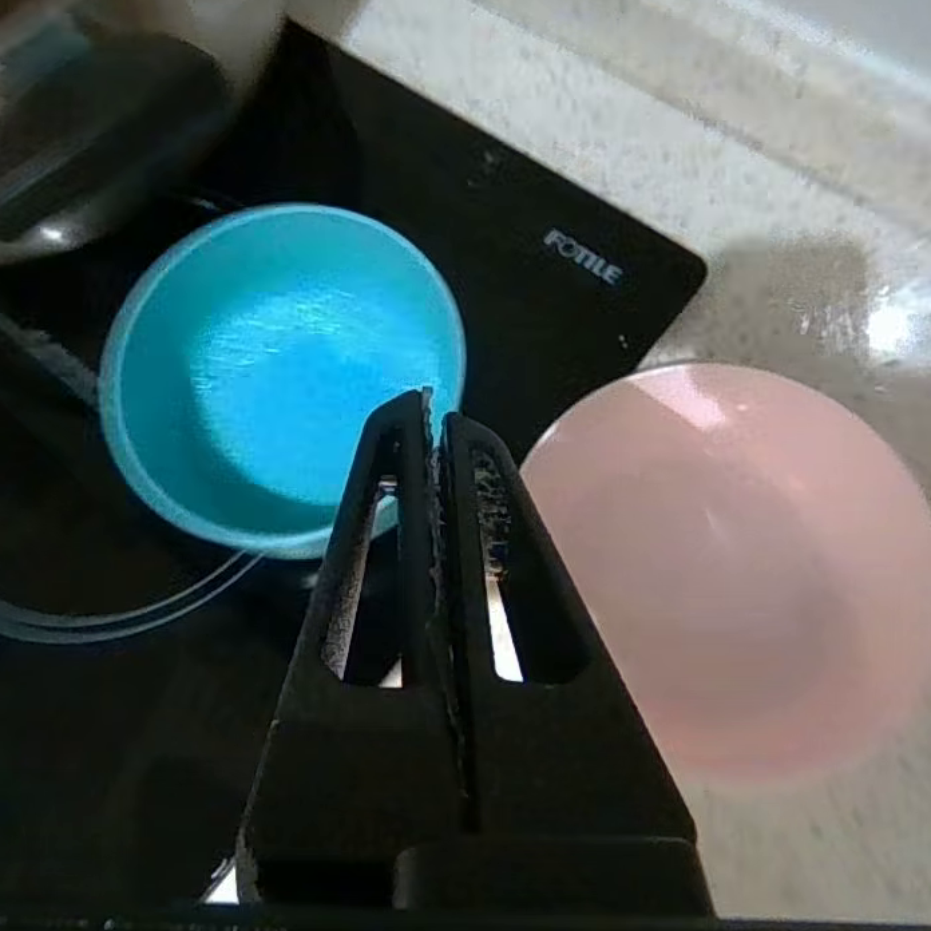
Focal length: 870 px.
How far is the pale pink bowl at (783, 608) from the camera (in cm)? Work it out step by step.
Real size ~ 13.6 cm
Edges: (662, 367), (859, 758)
Size in pixels = sqrt((859 - 662)**2 + (758 - 367)**2) = 438 px
Distance from the camera = focal length * real size / size in pixels = 870 * 13.6 / 438 = 27.0 cm
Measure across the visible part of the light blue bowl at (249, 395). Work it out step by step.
Real size ~ 11.4 cm
Edges: (150, 505), (397, 234)
Size in pixels = sqrt((397 - 150)**2 + (505 - 234)**2) = 367 px
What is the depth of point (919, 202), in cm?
32.3
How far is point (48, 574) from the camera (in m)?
0.32
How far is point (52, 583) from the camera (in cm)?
31.6
